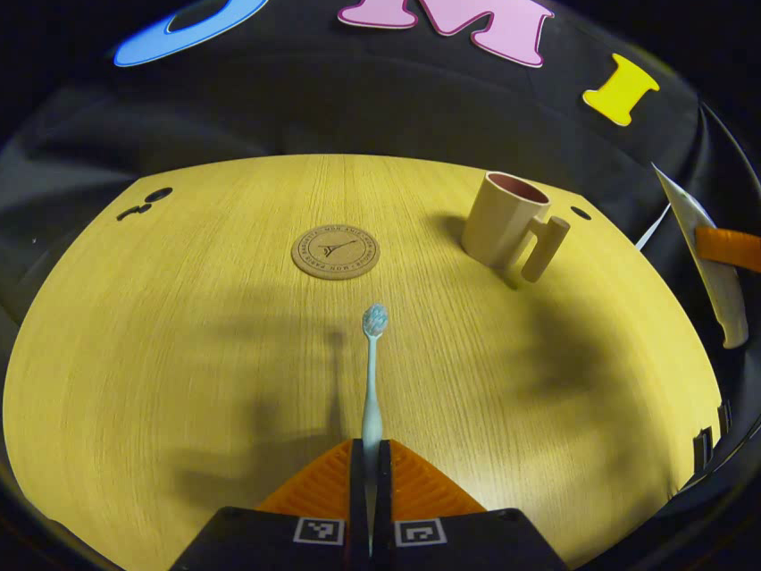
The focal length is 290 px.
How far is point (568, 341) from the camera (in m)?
0.235
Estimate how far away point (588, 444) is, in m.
0.170
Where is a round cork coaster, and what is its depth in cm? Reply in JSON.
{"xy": [337, 247], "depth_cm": 27.7}
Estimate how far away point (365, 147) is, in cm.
44.5
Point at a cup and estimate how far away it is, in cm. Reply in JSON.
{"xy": [507, 221], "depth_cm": 23.5}
